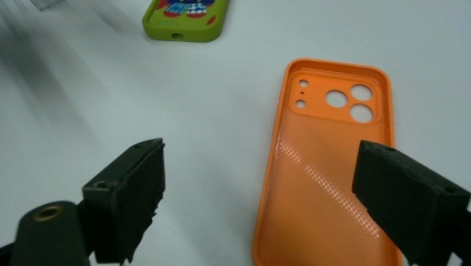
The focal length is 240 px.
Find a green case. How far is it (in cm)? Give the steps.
Pixel: (183, 20)
Edge pixels: (142, 21), (223, 21)
Apparent size = 223 - 142 = 81 px
Physical size ~ 7.7 cm
Depth = focal length * physical size / apparent size = 240 * 7.7 / 81 = 22.8 cm
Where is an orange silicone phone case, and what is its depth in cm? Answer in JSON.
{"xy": [316, 229], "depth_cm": 13.8}
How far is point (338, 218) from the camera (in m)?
0.139
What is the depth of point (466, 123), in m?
0.163
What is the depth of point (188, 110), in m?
0.186
